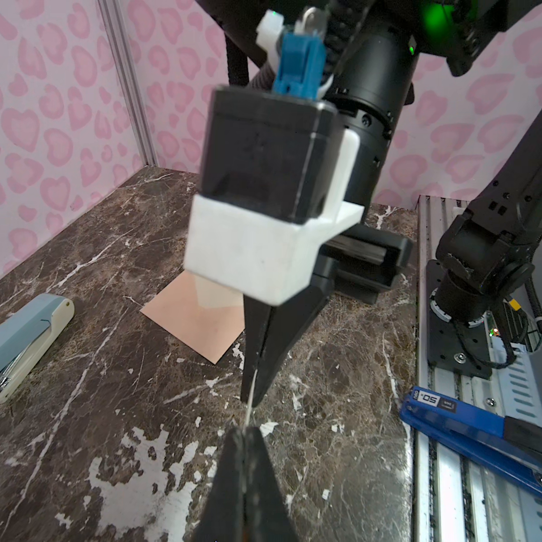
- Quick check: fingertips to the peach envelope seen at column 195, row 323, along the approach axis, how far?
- Approx. 0.323m.
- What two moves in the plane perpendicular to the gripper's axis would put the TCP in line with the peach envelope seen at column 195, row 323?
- Move the gripper 0.067m to the left and 0.190m down.
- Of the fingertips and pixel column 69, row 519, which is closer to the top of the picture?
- The fingertips are closer to the top edge than pixel column 69, row 519.
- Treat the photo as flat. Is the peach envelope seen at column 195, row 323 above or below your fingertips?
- The peach envelope seen at column 195, row 323 appears above the fingertips in the photo.
